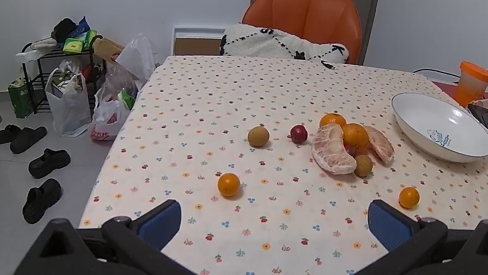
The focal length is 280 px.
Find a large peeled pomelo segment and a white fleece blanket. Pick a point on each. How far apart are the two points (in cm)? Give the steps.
Large peeled pomelo segment: pixel (330, 154), depth ≈ 34.4 cm
White fleece blanket: pixel (241, 39), depth ≈ 99.9 cm
Offset across the image ≈ 42.3 cm
Depth offset = 99.9 - 34.4 = 65.5 cm
Straight-line distance = sqrt(offset across the image^2 + depth offset^2) = sqrt(42.3^2 + 65.5^2) = 78.0 cm
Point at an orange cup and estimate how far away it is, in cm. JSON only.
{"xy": [474, 80], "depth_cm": 58.9}
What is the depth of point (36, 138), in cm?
132.1
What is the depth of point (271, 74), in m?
0.594
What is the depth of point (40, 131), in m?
1.356
